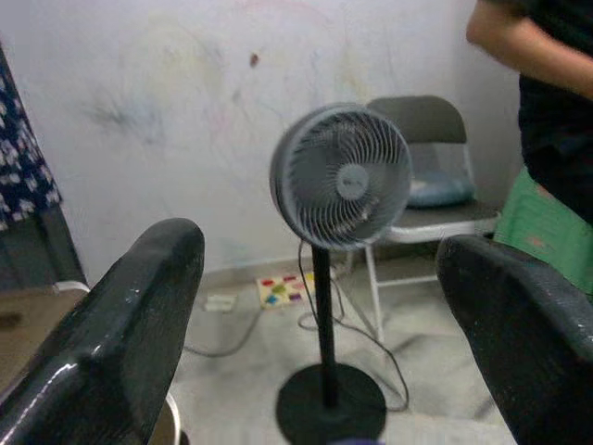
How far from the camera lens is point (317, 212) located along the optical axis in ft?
2.151

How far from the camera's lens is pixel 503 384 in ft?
0.249

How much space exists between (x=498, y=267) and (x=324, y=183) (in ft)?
1.872

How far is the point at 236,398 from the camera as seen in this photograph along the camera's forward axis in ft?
3.378

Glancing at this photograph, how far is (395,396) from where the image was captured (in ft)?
3.316

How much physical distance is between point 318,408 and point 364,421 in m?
0.120

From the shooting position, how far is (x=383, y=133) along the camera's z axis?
66.3 cm

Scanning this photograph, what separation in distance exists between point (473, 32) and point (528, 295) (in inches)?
38.38

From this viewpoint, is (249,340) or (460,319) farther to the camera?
(249,340)

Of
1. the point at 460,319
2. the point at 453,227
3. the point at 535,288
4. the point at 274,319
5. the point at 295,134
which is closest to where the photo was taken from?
the point at 535,288

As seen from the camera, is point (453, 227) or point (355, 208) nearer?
point (355, 208)

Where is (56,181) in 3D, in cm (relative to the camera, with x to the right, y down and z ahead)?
(-80.3, -14.3, 125.4)

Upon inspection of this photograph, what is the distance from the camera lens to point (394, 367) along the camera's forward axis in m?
1.100

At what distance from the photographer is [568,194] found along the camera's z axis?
0.839 metres

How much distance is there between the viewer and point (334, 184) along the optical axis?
0.645m

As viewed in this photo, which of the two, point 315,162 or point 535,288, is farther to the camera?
point 315,162

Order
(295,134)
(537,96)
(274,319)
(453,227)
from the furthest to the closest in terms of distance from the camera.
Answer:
1. (274,319)
2. (453,227)
3. (537,96)
4. (295,134)

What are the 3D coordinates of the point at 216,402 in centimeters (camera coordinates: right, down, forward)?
(-22.1, 48.3, 101.9)

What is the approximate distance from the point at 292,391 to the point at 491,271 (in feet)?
3.415

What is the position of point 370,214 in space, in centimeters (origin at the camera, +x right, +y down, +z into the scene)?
(13.3, -1.7, 69.7)

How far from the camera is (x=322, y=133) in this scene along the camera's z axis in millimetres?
623

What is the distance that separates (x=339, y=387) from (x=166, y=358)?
3.416ft

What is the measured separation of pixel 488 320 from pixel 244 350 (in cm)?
119.4
